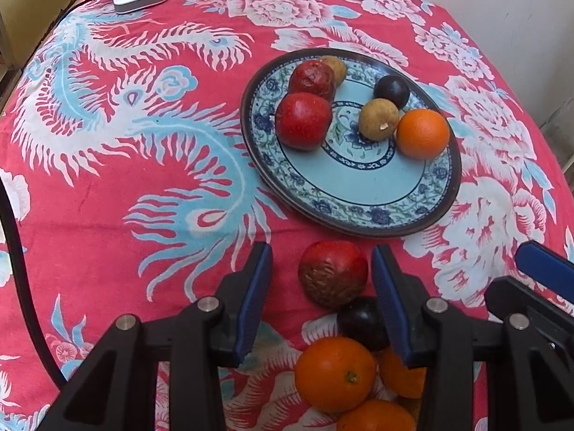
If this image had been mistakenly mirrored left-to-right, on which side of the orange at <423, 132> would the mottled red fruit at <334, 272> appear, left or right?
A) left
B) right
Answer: B
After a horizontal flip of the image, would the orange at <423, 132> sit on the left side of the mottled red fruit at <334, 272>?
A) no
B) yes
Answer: B
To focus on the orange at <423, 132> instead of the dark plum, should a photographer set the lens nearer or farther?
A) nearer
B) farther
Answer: B
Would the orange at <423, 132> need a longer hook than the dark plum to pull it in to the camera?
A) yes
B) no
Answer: A
